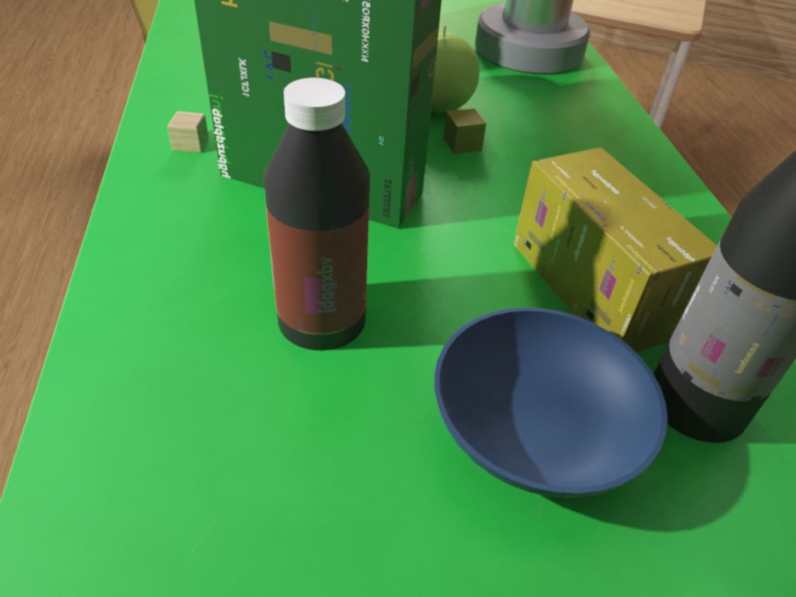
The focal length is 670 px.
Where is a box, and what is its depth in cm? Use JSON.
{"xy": [610, 246], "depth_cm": 40.5}
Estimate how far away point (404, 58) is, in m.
0.425
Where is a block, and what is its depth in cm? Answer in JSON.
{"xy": [188, 132], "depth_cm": 56.6}
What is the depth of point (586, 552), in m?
0.337
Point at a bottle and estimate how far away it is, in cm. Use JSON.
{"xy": [318, 221], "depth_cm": 35.2}
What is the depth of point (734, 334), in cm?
33.6
